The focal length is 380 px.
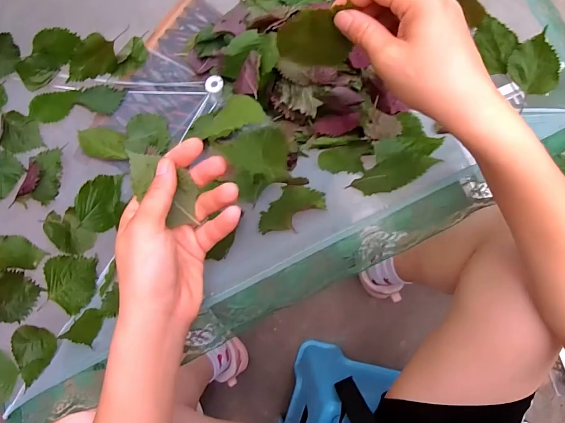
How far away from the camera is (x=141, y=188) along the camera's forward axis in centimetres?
26.7

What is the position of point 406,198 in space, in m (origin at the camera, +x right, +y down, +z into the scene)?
(0.096, -0.011, 0.284)

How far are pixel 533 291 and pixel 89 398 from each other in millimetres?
407

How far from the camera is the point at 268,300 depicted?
0.288 metres

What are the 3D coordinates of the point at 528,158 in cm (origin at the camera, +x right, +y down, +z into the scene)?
(14.5, -3.5, 19.1)

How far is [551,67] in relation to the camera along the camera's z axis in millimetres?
305

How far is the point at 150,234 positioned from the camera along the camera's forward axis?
234 mm

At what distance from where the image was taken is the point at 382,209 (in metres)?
0.288

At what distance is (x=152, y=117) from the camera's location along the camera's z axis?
1.624 feet

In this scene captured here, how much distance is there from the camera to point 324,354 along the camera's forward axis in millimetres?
725

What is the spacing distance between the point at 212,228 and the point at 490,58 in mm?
344

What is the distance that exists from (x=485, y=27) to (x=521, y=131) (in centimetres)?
23.9

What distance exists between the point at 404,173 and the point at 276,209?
0.121 metres

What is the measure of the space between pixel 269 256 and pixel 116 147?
0.319 m

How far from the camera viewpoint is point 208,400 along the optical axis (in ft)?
2.452

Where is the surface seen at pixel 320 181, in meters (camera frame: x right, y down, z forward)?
(0.037, -0.029, 0.369)

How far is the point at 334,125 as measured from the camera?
0.421 metres
